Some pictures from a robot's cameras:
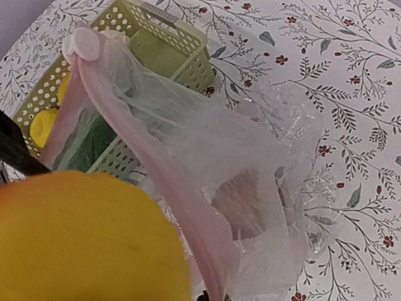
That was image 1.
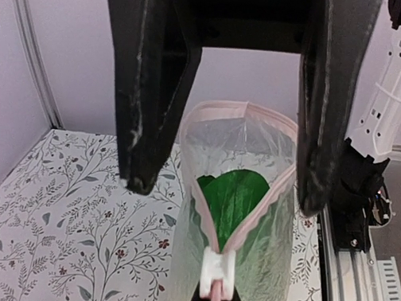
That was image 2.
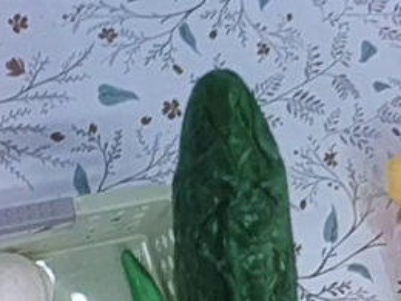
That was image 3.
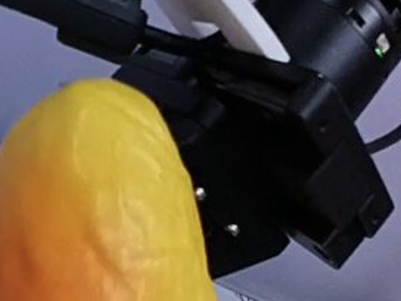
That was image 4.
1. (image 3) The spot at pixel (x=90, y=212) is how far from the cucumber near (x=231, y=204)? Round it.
Around 22 cm.
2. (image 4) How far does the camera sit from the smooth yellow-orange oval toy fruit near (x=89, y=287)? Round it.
8 cm.
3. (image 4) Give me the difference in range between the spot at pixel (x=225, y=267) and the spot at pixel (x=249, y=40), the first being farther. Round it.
by 3 cm
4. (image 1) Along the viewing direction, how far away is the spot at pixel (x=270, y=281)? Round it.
Roughly 26 cm.
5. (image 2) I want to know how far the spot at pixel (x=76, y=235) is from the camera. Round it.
About 44 cm from the camera.
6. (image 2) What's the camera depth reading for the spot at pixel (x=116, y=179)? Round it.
About 55 cm from the camera.
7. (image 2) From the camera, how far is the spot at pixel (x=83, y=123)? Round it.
75 cm or so.
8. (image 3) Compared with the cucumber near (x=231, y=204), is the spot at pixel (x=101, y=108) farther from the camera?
yes
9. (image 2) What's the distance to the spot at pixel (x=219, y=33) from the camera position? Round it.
The spot at pixel (x=219, y=33) sits about 11 cm away.
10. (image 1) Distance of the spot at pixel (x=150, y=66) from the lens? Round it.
43 cm from the camera.
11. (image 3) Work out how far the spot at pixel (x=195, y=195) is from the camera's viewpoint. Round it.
Around 8 cm.
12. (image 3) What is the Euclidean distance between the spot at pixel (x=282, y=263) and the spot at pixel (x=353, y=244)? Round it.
Approximately 36 cm.
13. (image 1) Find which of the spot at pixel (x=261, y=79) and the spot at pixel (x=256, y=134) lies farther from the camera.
The spot at pixel (x=261, y=79), I'd say.
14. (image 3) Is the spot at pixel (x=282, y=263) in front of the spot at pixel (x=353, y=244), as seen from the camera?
yes
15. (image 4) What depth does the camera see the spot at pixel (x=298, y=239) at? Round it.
The depth is 17 cm.
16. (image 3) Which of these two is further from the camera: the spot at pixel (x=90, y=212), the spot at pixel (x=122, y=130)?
I'd go with the spot at pixel (x=122, y=130).
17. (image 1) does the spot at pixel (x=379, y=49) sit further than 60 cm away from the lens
no
